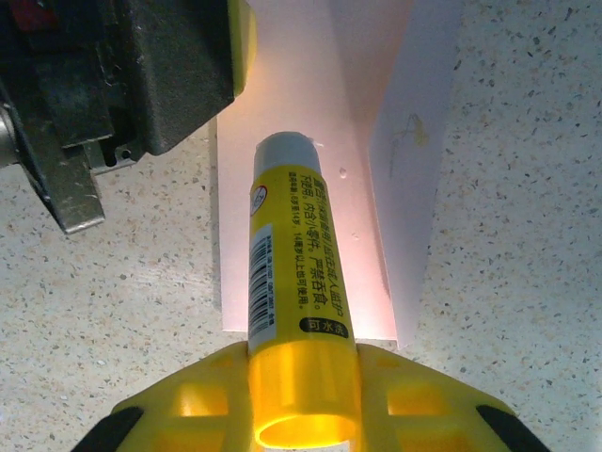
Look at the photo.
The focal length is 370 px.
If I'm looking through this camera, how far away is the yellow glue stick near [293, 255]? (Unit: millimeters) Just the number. 89
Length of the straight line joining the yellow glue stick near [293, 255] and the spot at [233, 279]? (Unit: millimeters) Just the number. 124
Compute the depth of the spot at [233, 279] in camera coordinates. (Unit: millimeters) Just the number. 206
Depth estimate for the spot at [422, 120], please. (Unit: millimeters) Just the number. 175
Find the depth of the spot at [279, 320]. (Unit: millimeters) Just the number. 79
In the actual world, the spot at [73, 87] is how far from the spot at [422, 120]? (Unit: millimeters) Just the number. 145
